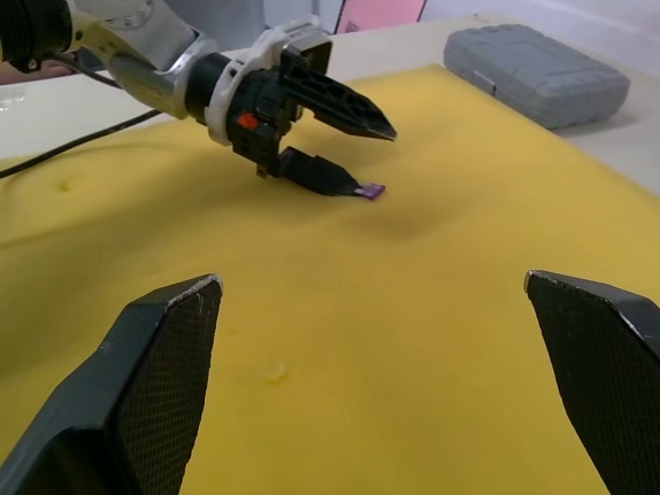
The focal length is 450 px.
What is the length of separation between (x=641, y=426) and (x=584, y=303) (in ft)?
0.071

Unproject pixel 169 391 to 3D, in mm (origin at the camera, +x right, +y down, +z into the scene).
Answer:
(-25, 22, 71)

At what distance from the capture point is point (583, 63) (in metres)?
0.553

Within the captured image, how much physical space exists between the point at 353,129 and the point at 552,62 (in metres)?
0.381

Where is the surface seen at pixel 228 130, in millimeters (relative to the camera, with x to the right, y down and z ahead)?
(-71, -81, 323)

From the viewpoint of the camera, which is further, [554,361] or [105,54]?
[105,54]

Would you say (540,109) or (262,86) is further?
(540,109)

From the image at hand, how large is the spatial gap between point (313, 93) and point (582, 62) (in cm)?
42.7

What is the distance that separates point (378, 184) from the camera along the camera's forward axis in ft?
1.203

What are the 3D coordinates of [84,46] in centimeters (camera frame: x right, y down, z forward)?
(-16.1, -13.2, 30.3)

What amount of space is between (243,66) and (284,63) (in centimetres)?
2.9

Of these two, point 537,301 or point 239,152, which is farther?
point 239,152

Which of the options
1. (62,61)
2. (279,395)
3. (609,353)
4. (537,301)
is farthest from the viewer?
(62,61)

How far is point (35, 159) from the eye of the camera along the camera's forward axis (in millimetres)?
380

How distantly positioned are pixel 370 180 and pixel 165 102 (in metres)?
0.164

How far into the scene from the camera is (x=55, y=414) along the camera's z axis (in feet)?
0.187

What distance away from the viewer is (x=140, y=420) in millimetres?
62

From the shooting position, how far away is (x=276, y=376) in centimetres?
23.2

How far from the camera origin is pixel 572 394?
85mm

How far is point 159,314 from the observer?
0.072 metres

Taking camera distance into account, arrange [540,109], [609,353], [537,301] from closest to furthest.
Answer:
1. [609,353]
2. [537,301]
3. [540,109]

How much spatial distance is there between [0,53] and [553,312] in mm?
302

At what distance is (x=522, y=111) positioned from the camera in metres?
0.525
